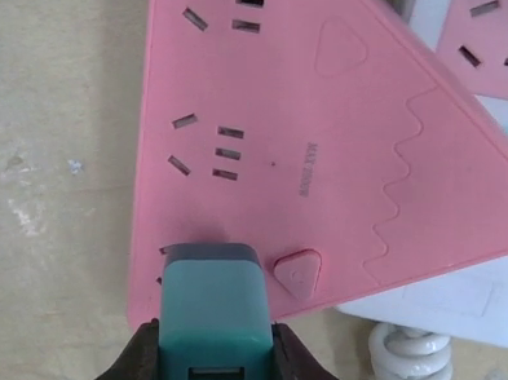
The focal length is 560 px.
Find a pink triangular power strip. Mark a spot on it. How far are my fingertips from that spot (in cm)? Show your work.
Where the fingertips would meet: at (219, 331), depth ≈ 14.8 cm
Pink triangular power strip: at (314, 107), depth ≈ 15.1 cm
Ahead = object depth − fingertip depth = 15.1 − 14.8 = 0.3 cm
Right of the fingertips ≈ 2.6 cm
Down from the fingertips ≈ -5.9 cm
Distance = √(ahead² + right² + down²) = √(0.3² + 2.6² + (-5.9)²) = 6.5 cm
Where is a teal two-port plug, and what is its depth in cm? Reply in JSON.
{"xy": [216, 301], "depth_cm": 13.0}
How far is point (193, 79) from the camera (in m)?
0.153
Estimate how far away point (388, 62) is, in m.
0.144
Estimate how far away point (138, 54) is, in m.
0.184
